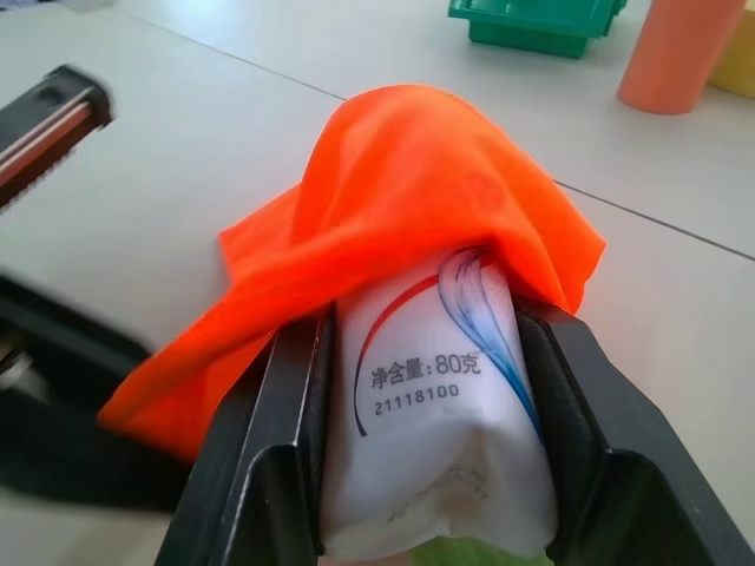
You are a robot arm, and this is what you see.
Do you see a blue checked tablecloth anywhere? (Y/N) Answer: N
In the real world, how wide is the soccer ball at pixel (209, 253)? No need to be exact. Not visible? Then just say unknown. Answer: unknown
